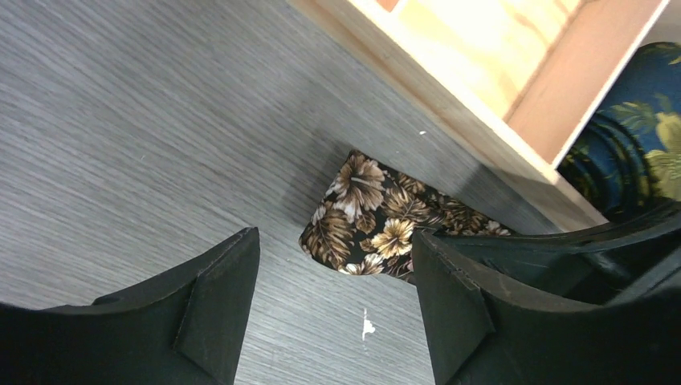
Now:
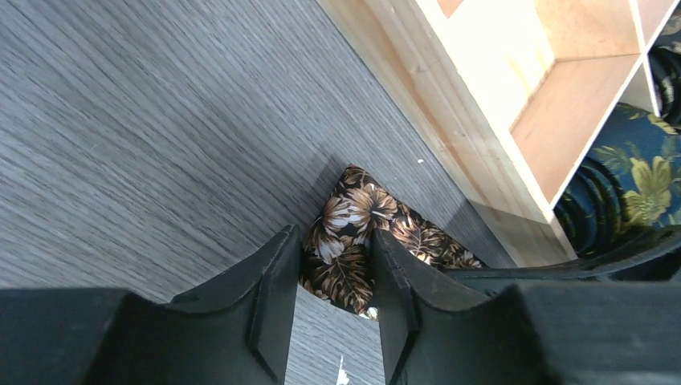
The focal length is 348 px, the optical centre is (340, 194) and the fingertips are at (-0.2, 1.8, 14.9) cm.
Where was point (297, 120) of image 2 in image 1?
[294, 114]
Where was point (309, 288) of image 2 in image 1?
[315, 257]
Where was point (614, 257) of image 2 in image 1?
[616, 232]
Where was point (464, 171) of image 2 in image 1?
[465, 139]
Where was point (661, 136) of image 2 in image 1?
out of view
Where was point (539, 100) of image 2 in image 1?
[559, 51]
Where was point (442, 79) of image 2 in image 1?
[404, 62]
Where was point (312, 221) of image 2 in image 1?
[321, 197]
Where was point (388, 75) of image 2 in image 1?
[369, 62]
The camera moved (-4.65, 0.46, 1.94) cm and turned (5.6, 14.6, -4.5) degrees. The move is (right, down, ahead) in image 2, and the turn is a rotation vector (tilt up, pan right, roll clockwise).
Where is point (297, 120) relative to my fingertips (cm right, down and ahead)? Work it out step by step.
Match in image 1: (294, 114)
Lens distortion: small
Without the rotation = (294, 114) rotated by (-5.6, -14.6, 4.5) degrees = (206, 138)
Parallax in x = 206 - 297 = -91 px
Pixels from centre = 206 - 340 = -134 px
Depth = (focal length * move right - pixels from centre * move ahead) / parallax = (348 * (-4.65) - (-134) * 1.94) / (-91) = (-1618.2 - (-259.96)) / (-91) = -1358.24 / (-91) = 14.9 cm
Right of the camera = (x - centre x) * depth / focal length = (297 - 340) * 14.9 / 348 = -1.8 cm
Down from the camera = (y - centre y) * depth / focal length = (120 - 194) * 14.9 / 348 = -3.2 cm
Offset = (right, down, depth) - fingertips = (-1.8, -3.2, 14.9) - (-0.2, 1.8, 14.9) = (-1.6, -5.0, 0.0) cm
Would closing now pinch that exact spot? no
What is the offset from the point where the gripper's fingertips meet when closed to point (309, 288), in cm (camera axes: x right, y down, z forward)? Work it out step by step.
Match in image 1: (315, 257)
Lens distortion: small
Without the rotation = (315, 257) rotated by (-5.6, -14.6, 4.5) degrees = (214, 292)
Parallax in x = 214 - 309 = -95 px
Pixels from centre = 214 - 340 = -126 px
Depth = (focal length * move right - pixels from centre * move ahead) / parallax = (348 * (-4.65) - (-126) * 1.94) / (-95) = (-1618.2 - (-244.44)) / (-95) = -1373.76 / (-95) = 14.5 cm
Right of the camera = (x - centre x) * depth / focal length = (309 - 340) * 14.5 / 348 = -1.3 cm
Down from the camera = (y - centre y) * depth / focal length = (288 - 194) * 14.5 / 348 = 3.9 cm
Offset = (right, down, depth) - fingertips = (-1.3, 3.9, 14.5) - (-0.2, 1.8, 14.9) = (-1.1, 2.1, -0.4) cm
Would closing now pinch that exact spot? maybe
